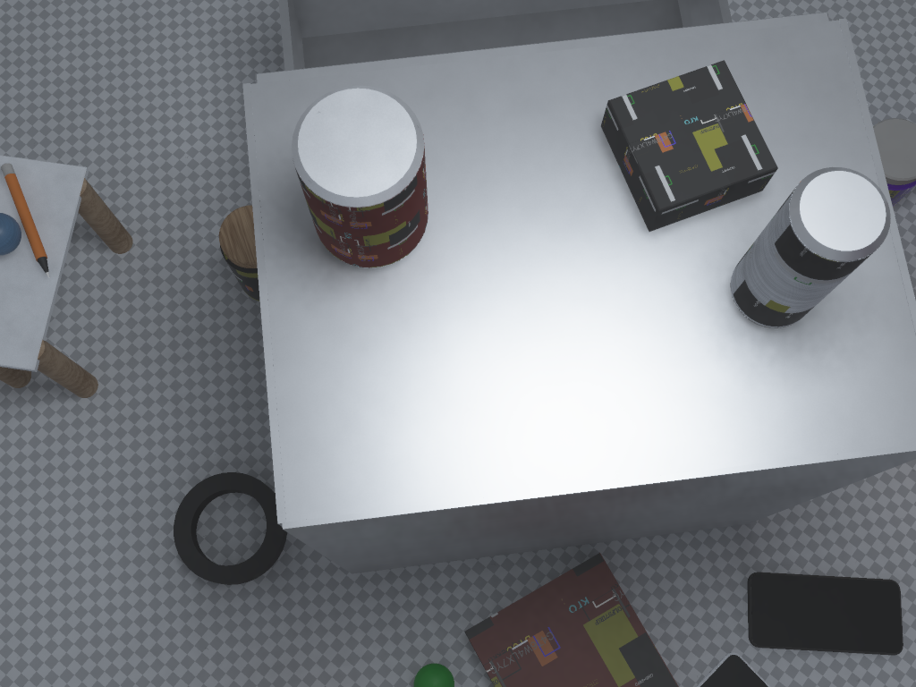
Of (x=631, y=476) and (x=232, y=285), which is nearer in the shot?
(x=631, y=476)

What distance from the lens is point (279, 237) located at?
703 millimetres

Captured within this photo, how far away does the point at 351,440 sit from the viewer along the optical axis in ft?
2.192

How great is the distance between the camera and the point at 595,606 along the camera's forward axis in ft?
3.487

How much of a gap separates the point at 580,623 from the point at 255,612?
1.070ft

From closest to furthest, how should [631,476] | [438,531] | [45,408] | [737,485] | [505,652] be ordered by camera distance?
1. [631,476]
2. [737,485]
3. [438,531]
4. [505,652]
5. [45,408]

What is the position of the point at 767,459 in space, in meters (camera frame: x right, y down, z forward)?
(0.190, 0.071, 0.666)

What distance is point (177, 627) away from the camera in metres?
1.088

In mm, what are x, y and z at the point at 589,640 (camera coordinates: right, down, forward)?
(127, 289, 1055)

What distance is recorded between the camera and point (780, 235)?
0.587 meters

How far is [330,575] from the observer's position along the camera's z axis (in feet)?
3.616

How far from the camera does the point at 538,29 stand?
3.562 ft

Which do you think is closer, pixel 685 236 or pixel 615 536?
pixel 685 236

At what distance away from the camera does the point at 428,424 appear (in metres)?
0.671

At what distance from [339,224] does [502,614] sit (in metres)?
0.560

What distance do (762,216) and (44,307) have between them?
66.0cm

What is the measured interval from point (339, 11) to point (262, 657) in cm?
63.9
